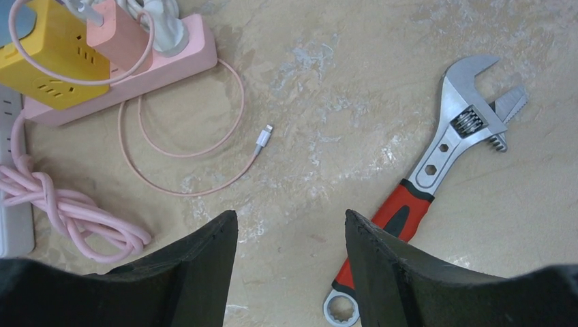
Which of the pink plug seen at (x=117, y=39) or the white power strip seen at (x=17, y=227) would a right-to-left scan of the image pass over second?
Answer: The white power strip
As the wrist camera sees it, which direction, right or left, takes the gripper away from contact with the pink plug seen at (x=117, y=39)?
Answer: Right
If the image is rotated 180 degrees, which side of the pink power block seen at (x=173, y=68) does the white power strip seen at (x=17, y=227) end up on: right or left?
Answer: Right
